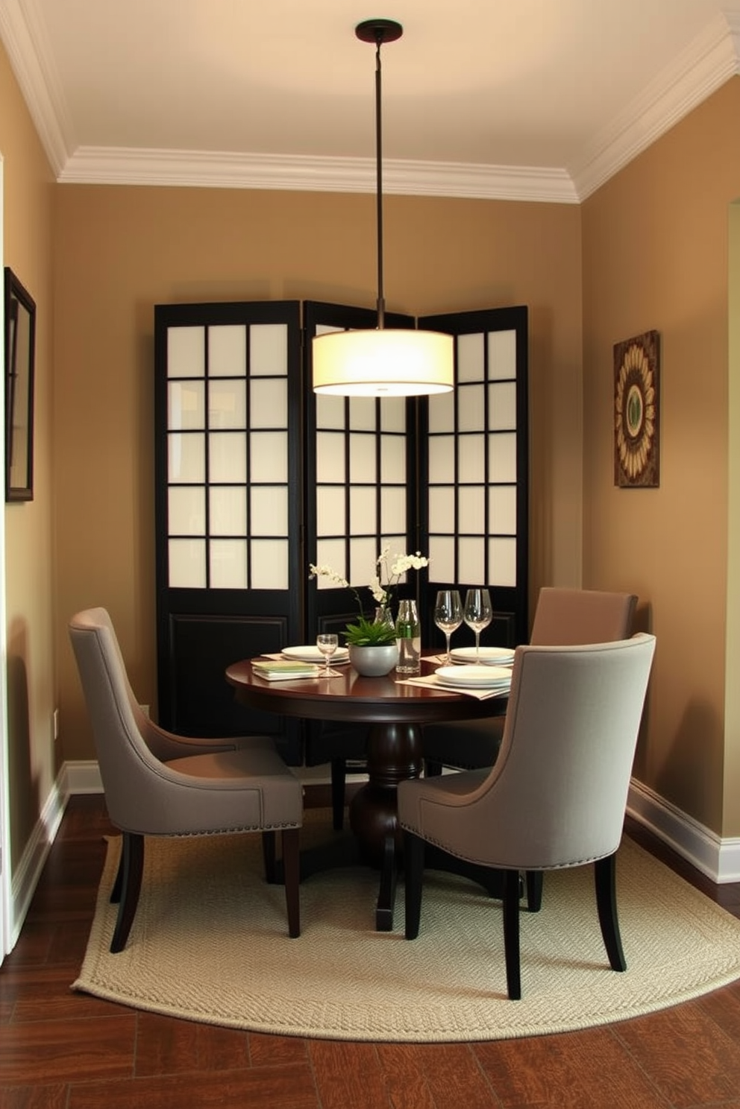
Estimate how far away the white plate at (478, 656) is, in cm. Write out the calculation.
Edge pixels: (450, 654), (513, 657)
Real size ≈ 21.5 cm
Size in the image = √((513 − 450)² + (657 − 654)²) = 63 px
Focal length ≈ 1120 px
Depth = focal length × real size ÷ size in the image = 1120 × 21.5 ÷ 63 = 382.2 cm
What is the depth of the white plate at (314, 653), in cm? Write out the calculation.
Edge pixels: (280, 652), (349, 656)
Real size ≈ 24.0 cm
Size in the image = √((349 − 280)² + (656 − 652)²) = 69 px
Depth = focal length × real size ÷ size in the image = 1120 × 24.0 ÷ 69 = 389.6 cm
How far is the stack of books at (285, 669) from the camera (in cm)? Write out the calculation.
Edge pixels: (252, 670), (320, 670)
Real size ≈ 21.8 cm
Size in the image = 320 − 252 = 68 px
Depth = focal length × real size ÷ size in the image = 1120 × 21.8 ÷ 68 = 359.1 cm
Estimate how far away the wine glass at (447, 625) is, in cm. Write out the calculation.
Edge pixels: (448, 589), (448, 662)
Real size ≈ 23.8 cm
Size in the image = 662 − 589 = 73 px
Depth = focal length × real size ÷ size in the image = 1120 × 23.8 ÷ 73 = 365.2 cm
